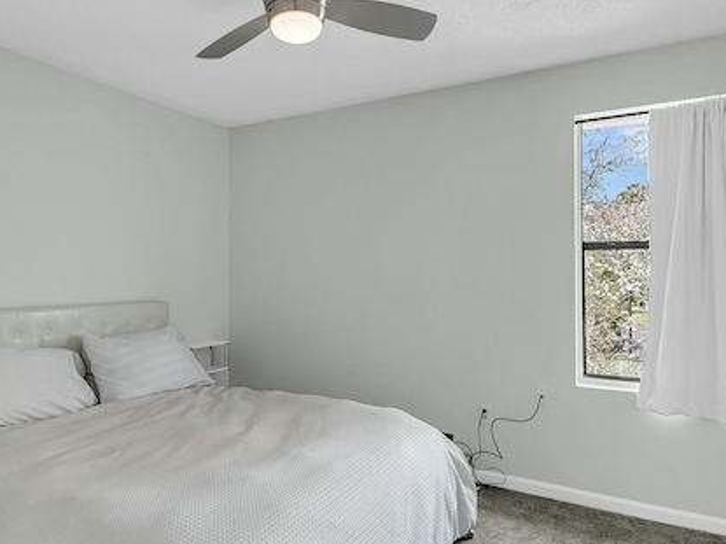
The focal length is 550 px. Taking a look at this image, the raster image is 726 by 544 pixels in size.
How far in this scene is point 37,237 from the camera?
10.1 ft

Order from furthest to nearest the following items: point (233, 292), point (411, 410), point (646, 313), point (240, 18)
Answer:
point (233, 292), point (411, 410), point (646, 313), point (240, 18)

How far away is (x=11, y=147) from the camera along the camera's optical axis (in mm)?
2960

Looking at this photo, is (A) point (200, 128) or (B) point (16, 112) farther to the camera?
(A) point (200, 128)

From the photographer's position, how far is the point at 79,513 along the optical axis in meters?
1.58

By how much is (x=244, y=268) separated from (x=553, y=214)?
236cm

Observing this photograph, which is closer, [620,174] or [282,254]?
[620,174]

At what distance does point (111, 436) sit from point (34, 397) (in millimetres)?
533

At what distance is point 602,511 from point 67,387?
2.86 m

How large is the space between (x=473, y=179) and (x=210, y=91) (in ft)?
5.73

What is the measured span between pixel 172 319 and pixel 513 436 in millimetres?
2419

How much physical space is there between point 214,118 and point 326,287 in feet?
4.99

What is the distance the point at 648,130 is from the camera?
298 cm

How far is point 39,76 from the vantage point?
3.09 metres

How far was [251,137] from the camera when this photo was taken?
431cm

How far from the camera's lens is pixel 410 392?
3615mm

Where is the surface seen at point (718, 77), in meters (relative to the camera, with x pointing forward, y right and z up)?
(2.75, 1.74, 0.95)

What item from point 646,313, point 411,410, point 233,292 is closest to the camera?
point 646,313

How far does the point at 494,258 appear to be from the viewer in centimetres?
332

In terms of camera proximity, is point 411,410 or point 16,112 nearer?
point 16,112

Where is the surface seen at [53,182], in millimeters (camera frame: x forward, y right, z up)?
(3162, -1767, 507)

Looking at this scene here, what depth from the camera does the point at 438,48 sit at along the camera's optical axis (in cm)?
289

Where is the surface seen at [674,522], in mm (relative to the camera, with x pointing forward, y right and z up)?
(2804, 1592, -1280)
